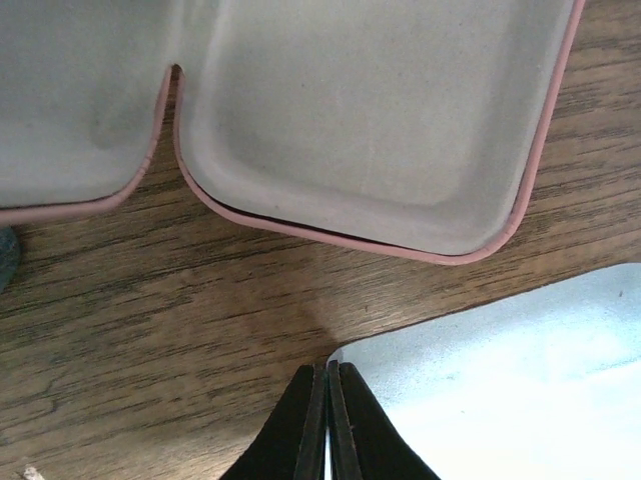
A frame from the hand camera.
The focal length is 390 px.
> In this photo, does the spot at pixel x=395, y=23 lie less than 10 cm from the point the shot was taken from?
yes
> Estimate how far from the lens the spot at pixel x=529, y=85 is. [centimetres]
7.9 cm
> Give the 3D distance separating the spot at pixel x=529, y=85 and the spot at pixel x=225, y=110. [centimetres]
6.2 cm
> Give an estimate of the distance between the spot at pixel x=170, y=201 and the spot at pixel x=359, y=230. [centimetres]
4.1 cm
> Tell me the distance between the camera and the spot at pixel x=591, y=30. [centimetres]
9.2 cm
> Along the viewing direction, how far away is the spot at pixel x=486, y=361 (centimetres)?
10.4 cm
